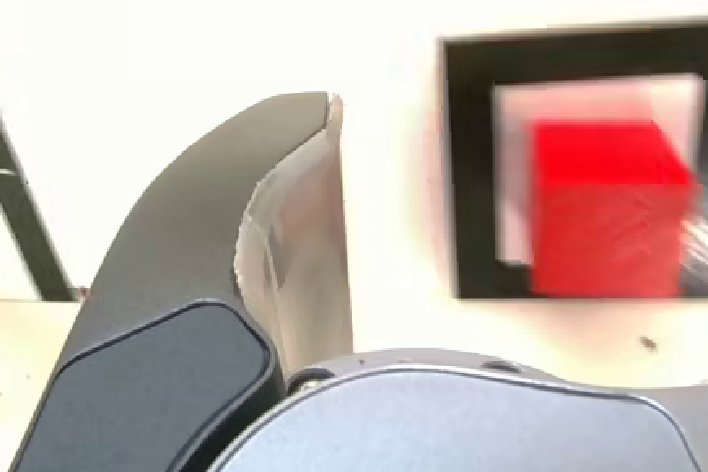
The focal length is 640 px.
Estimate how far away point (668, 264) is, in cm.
18.1
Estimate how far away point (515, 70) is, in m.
0.20
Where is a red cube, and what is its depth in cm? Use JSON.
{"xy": [611, 194], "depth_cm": 17.4}
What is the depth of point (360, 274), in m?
0.25
